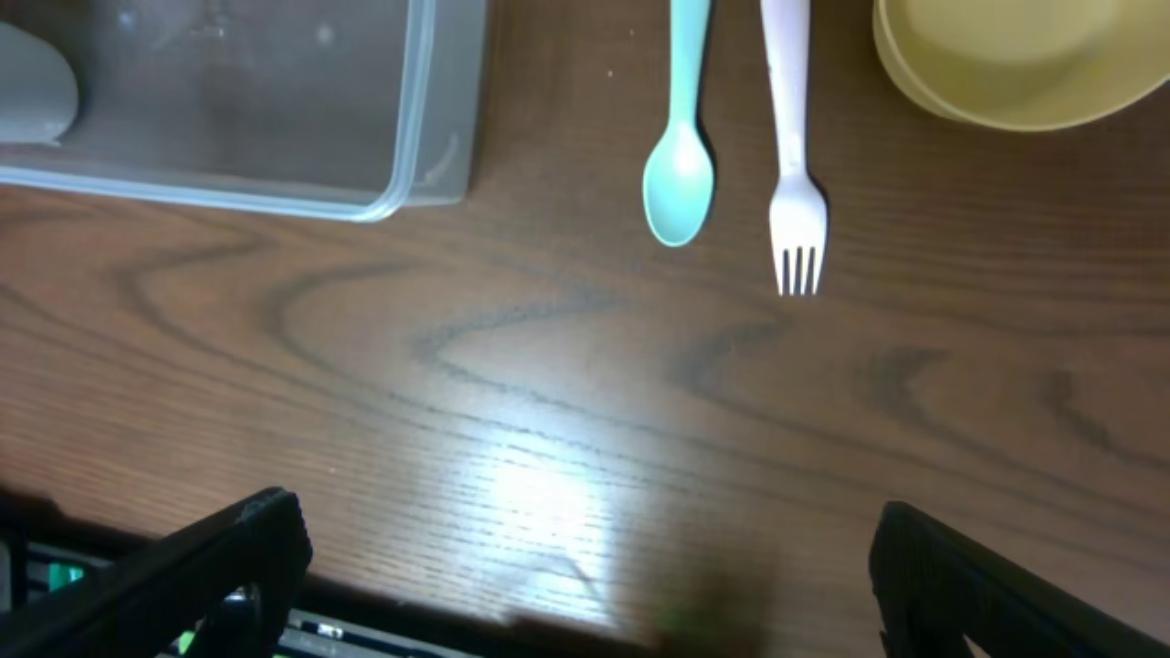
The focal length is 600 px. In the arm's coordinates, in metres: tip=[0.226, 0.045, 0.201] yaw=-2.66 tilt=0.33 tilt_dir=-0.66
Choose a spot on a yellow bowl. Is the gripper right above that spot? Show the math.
Yellow bowl: pixel (1013, 64)
Going straight down, the gripper lands at: (641, 342)
Offset right in the picture ~ 0.162 m
Offset up in the picture ~ 0.129 m
Picture right, in the arm's axes = (cos(yaw), sin(yaw)) = (cos(-2.66), sin(-2.66)) = (-0.886, -0.463)
Picture up, in the arm's axes = (-sin(yaw), cos(yaw)) = (0.463, -0.886)
Move = offset right * picture right + offset up * picture up = 0.162 * (-0.886, -0.463) + 0.129 * (0.463, -0.886) = (-0.084, -0.189) m
New position = tip + move = (0.226, 0.045) + (-0.084, -0.189) = (0.142, -0.144) m
Length of the move = sqrt((-0.084)**2 + (-0.189)**2) = 0.207 m
Lined up (within 0.02 m)? 0.207 >= 0.02, so no
